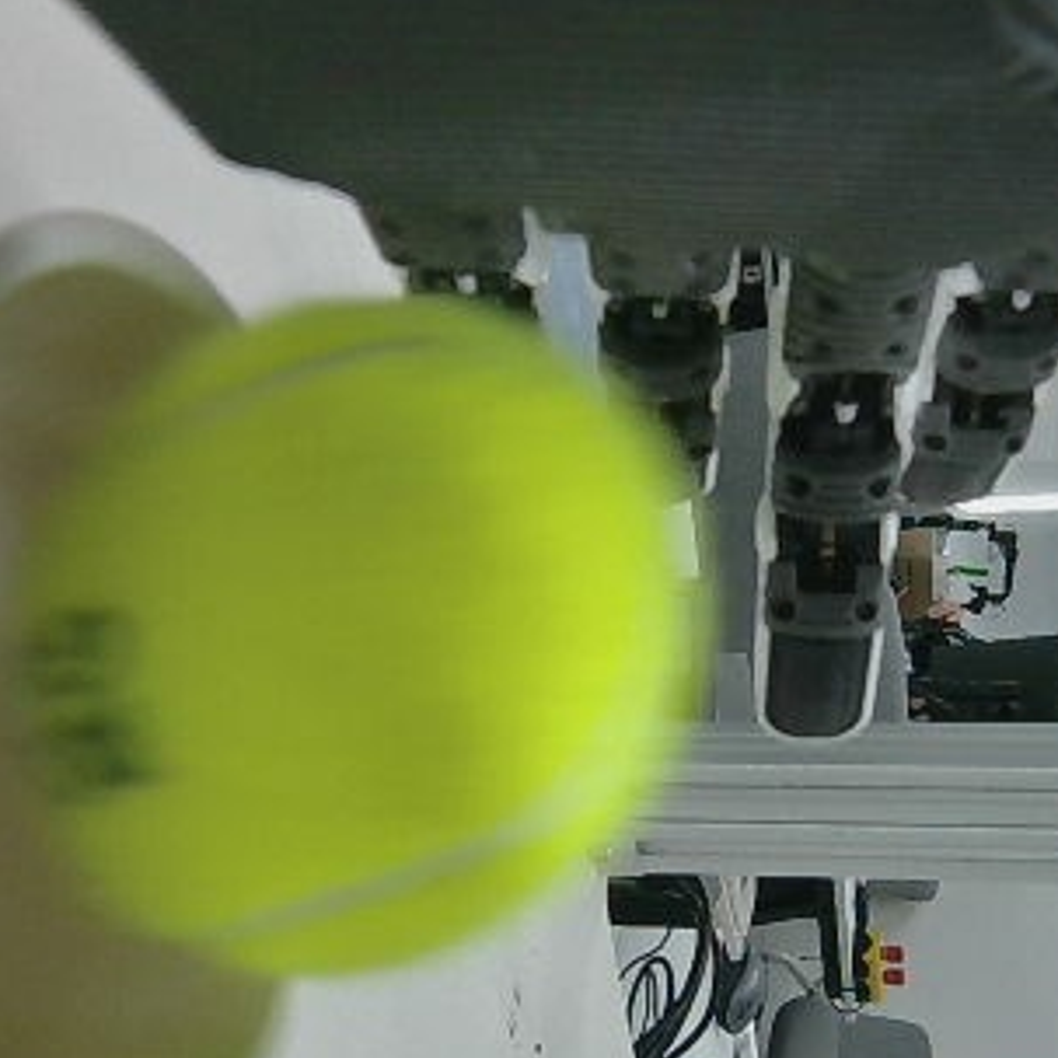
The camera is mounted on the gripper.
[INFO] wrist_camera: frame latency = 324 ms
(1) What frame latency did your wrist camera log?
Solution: The logged frame latency was 324 ms.
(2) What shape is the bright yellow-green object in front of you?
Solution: Round, like a sphere.
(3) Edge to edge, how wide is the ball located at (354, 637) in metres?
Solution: Around 0.059 meters, I'd say.
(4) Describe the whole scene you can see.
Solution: A blurry yellow-green tennis ball fills much of the left side of the view, close to the camera. Dark, jointed robotic fingers hang down from the top, beside and behind the ball. In the background there are a grey metal beam, some black cables and a pale floor or wall.
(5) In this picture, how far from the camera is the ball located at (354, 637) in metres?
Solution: Its depth is about 0.134 meters.
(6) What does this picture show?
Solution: It shows a tennis ball up close beside the dark fingers of a robotic hand, with metal framing and cables in the background.
